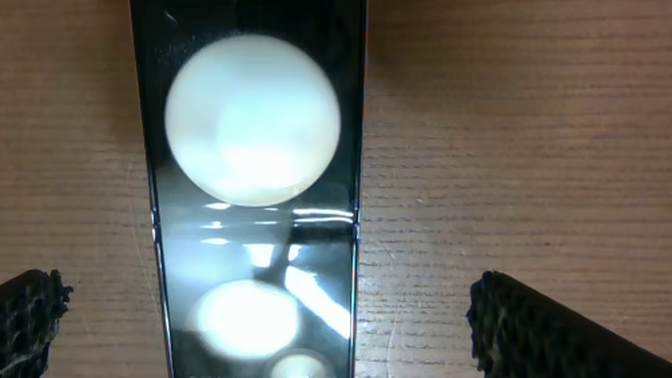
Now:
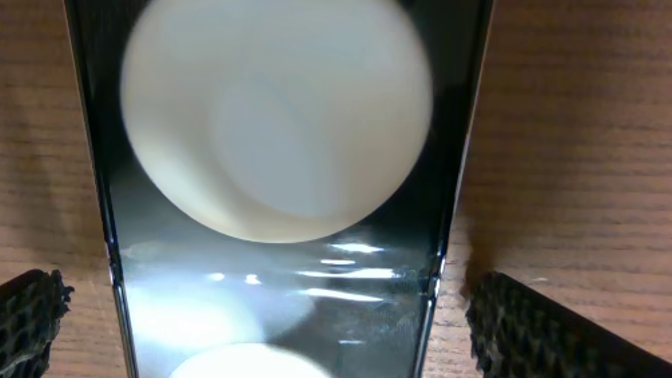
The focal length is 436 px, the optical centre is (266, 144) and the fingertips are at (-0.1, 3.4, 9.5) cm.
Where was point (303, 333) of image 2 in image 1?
[277, 269]
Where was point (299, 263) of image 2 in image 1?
[271, 219]
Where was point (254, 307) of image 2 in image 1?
[245, 253]
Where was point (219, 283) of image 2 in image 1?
[223, 235]
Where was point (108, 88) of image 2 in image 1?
[158, 113]
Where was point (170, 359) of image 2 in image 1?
[191, 295]
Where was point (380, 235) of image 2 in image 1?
[319, 198]
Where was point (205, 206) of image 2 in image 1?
[213, 183]
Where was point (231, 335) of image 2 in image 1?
[232, 274]
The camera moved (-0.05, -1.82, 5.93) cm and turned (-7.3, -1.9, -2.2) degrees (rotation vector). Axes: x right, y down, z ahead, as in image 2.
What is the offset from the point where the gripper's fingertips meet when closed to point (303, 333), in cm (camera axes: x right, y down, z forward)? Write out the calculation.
Match in image 1: (277, 269)
Lens distortion: small
Without the rotation = (277, 269) rotated by (7.3, 1.9, 2.2) degrees = (287, 211)
Shift in y = 211 - 333 = -122 px
Pixels from centre = 211 - 144 = 67 px
Depth = (focal length × move down - pixels from centre × move ahead) / shift = (436 × (-1.82) - 67 × 5.93) / (-122) = (-793.52 - 397.31) / (-122) = -1190.83 / (-122) = 9.8 cm
Right of the camera = (x - centre x) × depth / focal length = (303 - 266) × 9.8 / 436 = 0.8 cm
Down from the camera = (y - centre y) × depth / focal length = (333 - 144) × 9.8 / 436 = 4.2 cm
From the fingertips = (right, down, depth) - fingertips = (0.8, 4.2, 9.8) - (-0.1, 3.4, 9.5) = (0.9, 0.8, 0.3) cm
Between the fingers? yes
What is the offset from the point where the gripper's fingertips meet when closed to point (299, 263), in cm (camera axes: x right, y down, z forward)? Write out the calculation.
Match in image 1: (271, 219)
Lens distortion: small
Without the rotation = (271, 219) rotated by (7.3, 1.9, 2.2) degrees = (284, 163)
Shift in y = 163 - 263 = -100 px
Pixels from centre = 163 - 144 = 19 px
Depth = (focal length × move down - pixels from centre × move ahead) / shift = (436 × (-1.82) - 19 × 5.93) / (-100) = (-793.52 - 112.67) / (-100) = -906.19 / (-100) = 9.1 cm
Right of the camera = (x - centre x) × depth / focal length = (299 - 266) × 9.1 / 436 = 0.7 cm
Down from the camera = (y - centre y) × depth / focal length = (263 - 144) × 9.1 / 436 = 2.5 cm
From the fingertips = (right, down, depth) - fingertips = (0.7, 2.5, 9.1) - (-0.1, 3.4, 9.5) = (0.8, -0.9, -0.4) cm
Between the fingers? maybe
